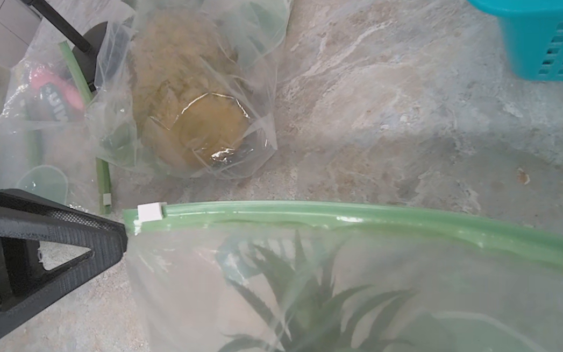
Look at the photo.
Seen from the camera, the point at (540, 12) lies at a depth of 8.1 in.
Seen from the camera, the point at (20, 214) lies at a depth of 6.7 in.
Of the two, the point at (377, 113) and the point at (316, 1), the one nearest the camera is the point at (377, 113).
The actual distance between the point at (20, 214) and the point at (534, 173) is close to 12.7 in.
The estimated depth of the point at (521, 118) from the camera is 11.3 in.
The real-world distance between the point at (316, 1) and the point at (377, 113) is approximately 6.4 in.
